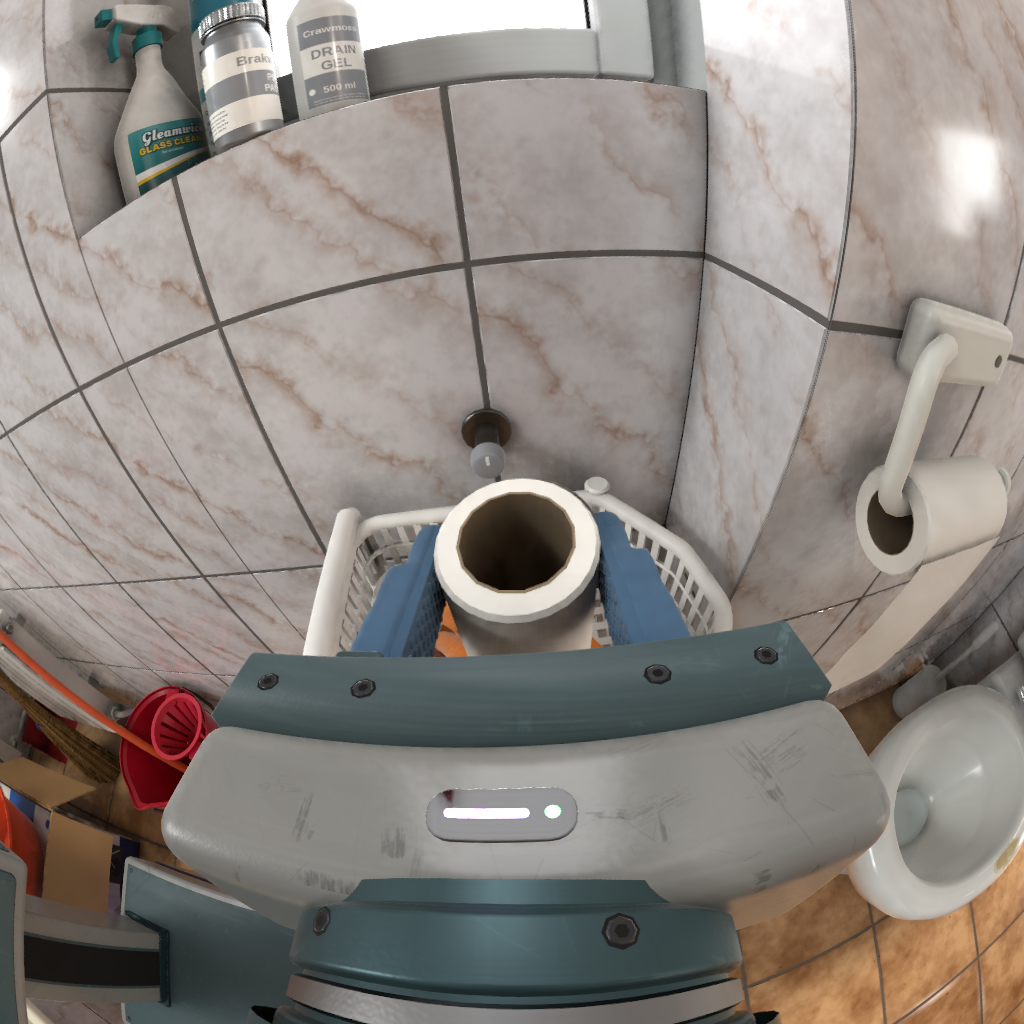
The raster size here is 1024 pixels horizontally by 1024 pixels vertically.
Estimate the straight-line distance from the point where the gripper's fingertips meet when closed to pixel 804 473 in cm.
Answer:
20.1

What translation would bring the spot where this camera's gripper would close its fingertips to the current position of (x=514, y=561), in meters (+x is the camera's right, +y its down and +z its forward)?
(-0.002, 0.008, 0.011)

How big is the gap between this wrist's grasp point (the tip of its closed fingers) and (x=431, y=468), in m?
0.26

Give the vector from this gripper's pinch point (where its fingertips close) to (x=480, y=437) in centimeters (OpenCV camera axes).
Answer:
(-2.9, -7.2, 19.0)

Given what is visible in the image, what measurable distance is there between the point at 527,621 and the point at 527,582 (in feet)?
0.23

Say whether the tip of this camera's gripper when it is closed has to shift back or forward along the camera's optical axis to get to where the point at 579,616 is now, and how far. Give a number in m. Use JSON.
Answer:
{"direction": "back", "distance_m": 0.036}

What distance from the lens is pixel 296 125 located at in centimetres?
18.6

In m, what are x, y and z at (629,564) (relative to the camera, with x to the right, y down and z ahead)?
(0.034, 0.015, 0.121)

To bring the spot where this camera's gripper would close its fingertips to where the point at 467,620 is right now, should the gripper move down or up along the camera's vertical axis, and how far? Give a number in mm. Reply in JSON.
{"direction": "down", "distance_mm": 20}

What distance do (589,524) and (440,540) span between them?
47 millimetres

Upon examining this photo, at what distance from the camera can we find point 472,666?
7.3 centimetres

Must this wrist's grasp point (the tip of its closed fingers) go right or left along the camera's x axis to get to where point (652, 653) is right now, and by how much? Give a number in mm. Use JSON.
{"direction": "right", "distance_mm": 22}

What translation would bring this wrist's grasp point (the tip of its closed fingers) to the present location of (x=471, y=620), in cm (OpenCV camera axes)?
(-1.4, 2.0, -4.2)

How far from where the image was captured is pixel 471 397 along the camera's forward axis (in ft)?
1.17

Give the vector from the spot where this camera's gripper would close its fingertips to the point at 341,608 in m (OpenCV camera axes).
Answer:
(-0.136, 0.064, 0.155)

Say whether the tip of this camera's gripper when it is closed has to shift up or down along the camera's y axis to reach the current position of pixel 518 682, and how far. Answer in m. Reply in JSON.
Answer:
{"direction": "down", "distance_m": 0.017}

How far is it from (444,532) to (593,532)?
0.155 feet

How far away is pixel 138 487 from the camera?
0.38 metres

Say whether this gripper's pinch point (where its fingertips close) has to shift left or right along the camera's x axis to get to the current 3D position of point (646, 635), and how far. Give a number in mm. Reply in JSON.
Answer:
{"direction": "right", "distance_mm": 28}

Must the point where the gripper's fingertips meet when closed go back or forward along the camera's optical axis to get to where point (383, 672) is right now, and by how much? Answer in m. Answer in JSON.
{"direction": "back", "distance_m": 0.091}
